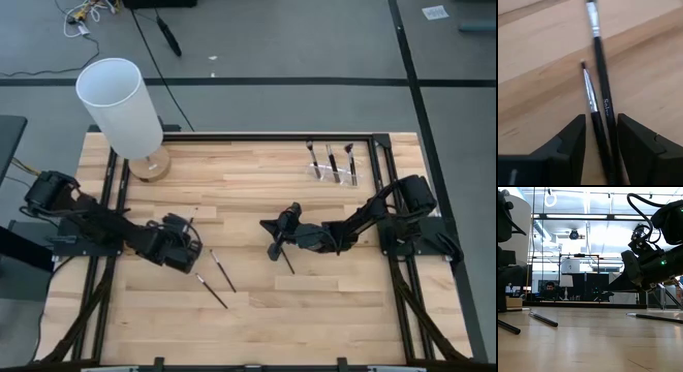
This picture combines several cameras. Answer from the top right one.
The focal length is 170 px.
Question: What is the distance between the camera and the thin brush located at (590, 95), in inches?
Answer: 4.5 in

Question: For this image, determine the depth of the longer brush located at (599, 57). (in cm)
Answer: 12.1 cm

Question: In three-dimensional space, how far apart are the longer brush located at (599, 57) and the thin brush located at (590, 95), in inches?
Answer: 1.1 in

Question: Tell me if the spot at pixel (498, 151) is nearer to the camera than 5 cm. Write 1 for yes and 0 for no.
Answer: 0

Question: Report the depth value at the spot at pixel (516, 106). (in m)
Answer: 0.115 m

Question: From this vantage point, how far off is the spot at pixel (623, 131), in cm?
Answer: 9.2 cm

